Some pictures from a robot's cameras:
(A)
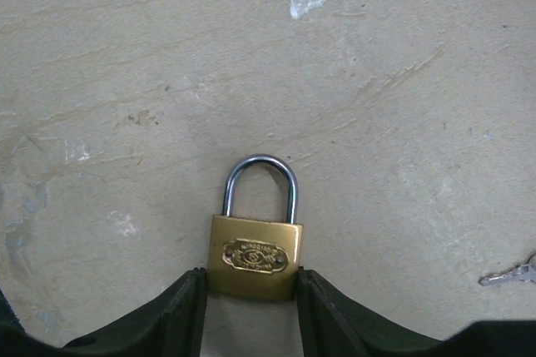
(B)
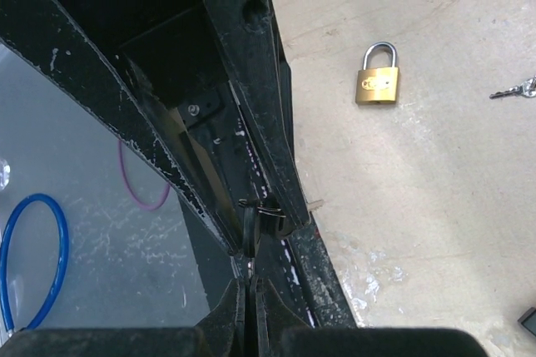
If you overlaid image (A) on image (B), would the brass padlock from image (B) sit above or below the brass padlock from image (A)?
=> above
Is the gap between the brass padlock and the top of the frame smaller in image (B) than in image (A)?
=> yes
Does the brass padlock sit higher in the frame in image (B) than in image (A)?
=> yes
